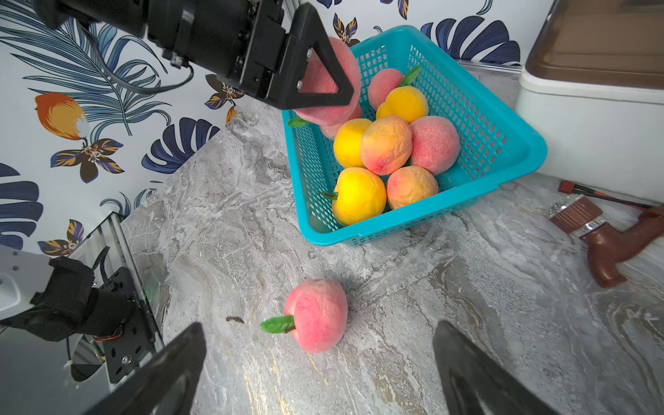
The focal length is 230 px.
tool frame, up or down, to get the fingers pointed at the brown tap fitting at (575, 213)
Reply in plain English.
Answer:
In the gripper's own frame, the vertical direction toward the brown tap fitting at (575, 213) is down.
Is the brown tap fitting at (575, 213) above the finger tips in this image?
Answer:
Yes.
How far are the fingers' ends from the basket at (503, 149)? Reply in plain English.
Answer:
Distance from the fingertips to the basket at (503, 149): 28.6 centimetres.
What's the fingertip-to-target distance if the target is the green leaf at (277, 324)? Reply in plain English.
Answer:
The separation between the fingertips and the green leaf at (277, 324) measures 18.5 centimetres.
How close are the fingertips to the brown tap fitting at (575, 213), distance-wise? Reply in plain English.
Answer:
The gap from the gripper tips to the brown tap fitting at (575, 213) is around 31.6 centimetres.
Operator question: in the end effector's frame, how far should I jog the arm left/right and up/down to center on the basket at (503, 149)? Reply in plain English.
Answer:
The alignment correction needed for the basket at (503, 149) in the gripper's frame is 20.4 centimetres right and 2.2 centimetres up.
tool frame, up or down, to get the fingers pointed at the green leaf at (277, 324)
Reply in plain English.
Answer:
In the end effector's frame, pointing straight at the green leaf at (277, 324) requires the gripper to move down.
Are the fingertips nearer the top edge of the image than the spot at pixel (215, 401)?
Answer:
Yes.
